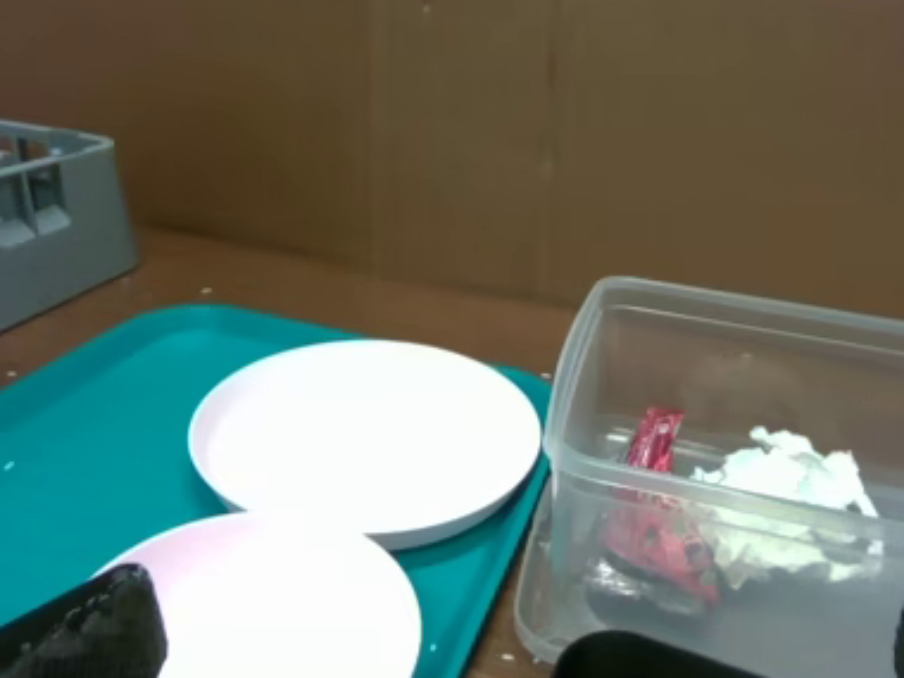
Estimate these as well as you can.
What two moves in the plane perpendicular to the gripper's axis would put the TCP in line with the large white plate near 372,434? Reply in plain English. The gripper should go 8.9 centimetres to the left and 16.6 centimetres down.
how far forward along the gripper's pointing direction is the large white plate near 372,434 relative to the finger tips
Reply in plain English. Estimated 29.9 centimetres.
